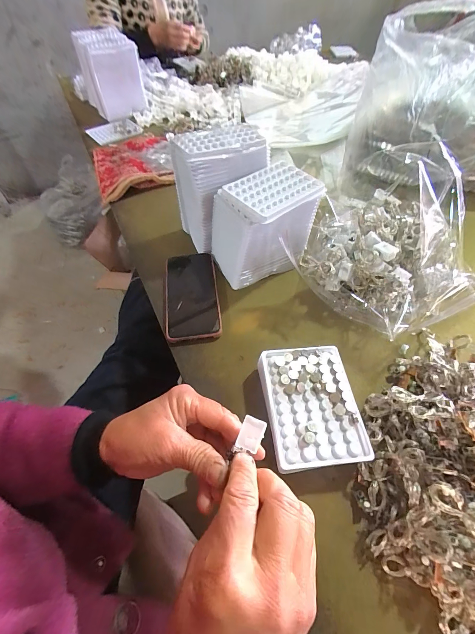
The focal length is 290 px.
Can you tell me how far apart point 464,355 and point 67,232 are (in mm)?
1663

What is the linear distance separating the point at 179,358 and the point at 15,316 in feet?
4.260

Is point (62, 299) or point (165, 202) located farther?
point (62, 299)

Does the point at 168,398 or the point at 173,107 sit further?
the point at 173,107

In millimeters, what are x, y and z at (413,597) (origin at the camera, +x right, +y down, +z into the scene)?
(155, 246, 253)

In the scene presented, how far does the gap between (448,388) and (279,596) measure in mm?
298

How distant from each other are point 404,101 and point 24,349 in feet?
4.784

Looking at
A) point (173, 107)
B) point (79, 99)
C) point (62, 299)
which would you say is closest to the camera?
point (173, 107)

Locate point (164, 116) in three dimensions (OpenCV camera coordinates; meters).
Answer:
(-0.214, -0.584, 0.839)

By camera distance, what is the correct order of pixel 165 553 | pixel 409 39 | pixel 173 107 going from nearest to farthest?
pixel 165 553 < pixel 409 39 < pixel 173 107

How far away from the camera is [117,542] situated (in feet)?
1.124

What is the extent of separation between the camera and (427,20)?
0.510 meters

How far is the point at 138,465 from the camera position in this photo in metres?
0.245

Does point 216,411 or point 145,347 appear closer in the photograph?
point 216,411

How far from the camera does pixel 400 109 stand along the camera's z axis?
54.5 cm

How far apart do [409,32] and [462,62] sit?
0.368ft

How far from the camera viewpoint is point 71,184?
1549 millimetres

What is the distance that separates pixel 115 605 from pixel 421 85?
879mm

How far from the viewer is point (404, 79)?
49.5 centimetres

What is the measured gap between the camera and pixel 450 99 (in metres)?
0.555

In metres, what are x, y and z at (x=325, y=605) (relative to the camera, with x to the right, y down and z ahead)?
(0.077, 0.252, 0.251)

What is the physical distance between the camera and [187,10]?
125.1 cm

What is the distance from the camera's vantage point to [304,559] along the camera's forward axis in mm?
177
